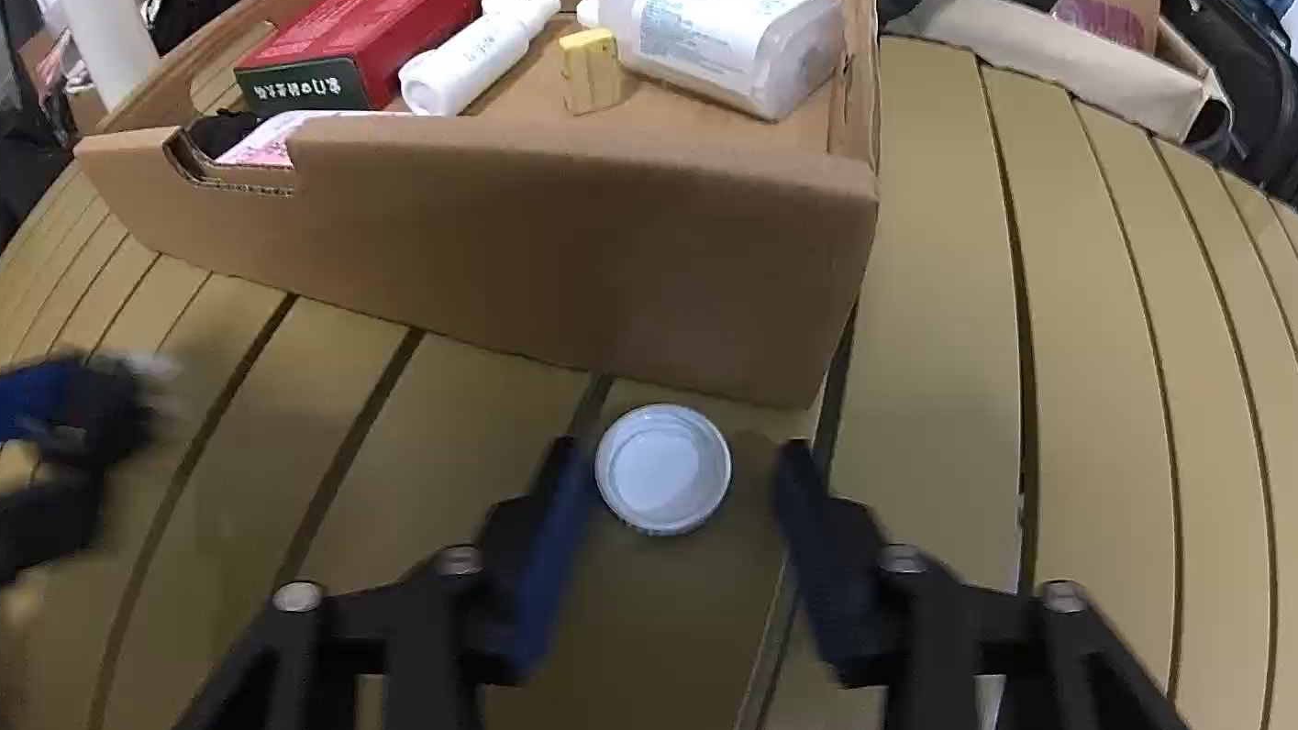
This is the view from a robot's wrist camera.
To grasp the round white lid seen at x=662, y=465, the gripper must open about 29 mm.
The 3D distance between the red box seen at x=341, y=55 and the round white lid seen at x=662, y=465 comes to 214 mm.
